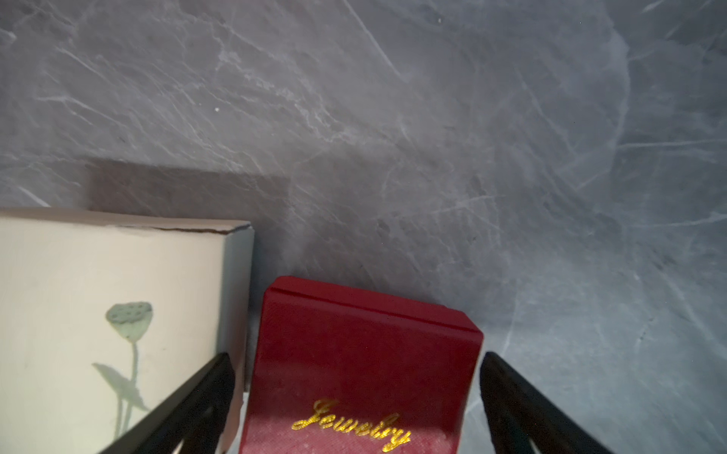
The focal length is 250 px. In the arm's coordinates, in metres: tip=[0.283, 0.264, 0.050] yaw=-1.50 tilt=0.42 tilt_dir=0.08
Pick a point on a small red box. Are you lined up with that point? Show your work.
Small red box: at (362, 354)
Going straight down, the gripper lands at: (357, 366)
Gap right in the picture ≈ 0.001 m
Gap up in the picture ≈ 0.005 m
Picture right, in the arm's axes = (cos(yaw), sin(yaw)) = (cos(-1.50), sin(-1.50)) = (0.071, -0.997)
Picture up, in the arm's axes = (-sin(yaw), cos(yaw)) = (0.997, 0.071)
Move = gap right * picture right + gap up * picture up = 0.001 * (0.071, -0.997) + 0.005 * (0.997, 0.071) = (0.005, -0.001) m
Target = tip + move = (0.283, 0.264) + (0.005, -0.001) = (0.288, 0.263) m
Length of the move = sqrt(0.005^2 + (-0.001)^2) = 0.005 m
Lined up (within 0.02 m)? 0.005 < 0.02, so yes
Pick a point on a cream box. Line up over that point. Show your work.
Cream box: at (99, 314)
Going straight down, the gripper lands at: (357, 366)
Gap right in the picture ≈ -0.093 m
Gap up in the picture ≈ 0.018 m
Picture right, in the arm's axes = (cos(yaw), sin(yaw)) = (cos(-1.50), sin(-1.50)) = (0.071, -0.997)
Picture up, in the arm's axes = (-sin(yaw), cos(yaw)) = (0.997, 0.071)
Move = gap right * picture right + gap up * picture up = -0.093 * (0.071, -0.997) + 0.018 * (0.997, 0.071) = (0.011, 0.094) m
Target = tip + move = (0.283, 0.264) + (0.011, 0.094) = (0.294, 0.358) m
Length of the move = sqrt(0.011^2 + 0.094^2) = 0.095 m
Lined up already (within 0.02 m)? 0.095 >= 0.02, so no
